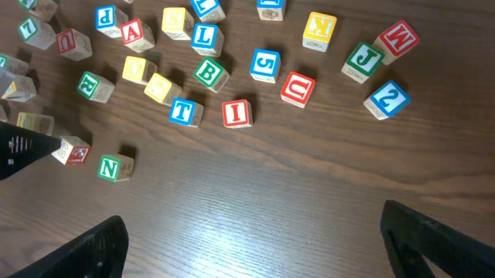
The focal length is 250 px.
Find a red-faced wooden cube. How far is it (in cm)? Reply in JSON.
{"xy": [71, 154], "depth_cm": 34.5}
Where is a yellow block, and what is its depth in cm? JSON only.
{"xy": [320, 26], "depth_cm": 27.8}
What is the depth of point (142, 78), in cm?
32.3
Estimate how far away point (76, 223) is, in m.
0.370
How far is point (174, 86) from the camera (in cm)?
31.9
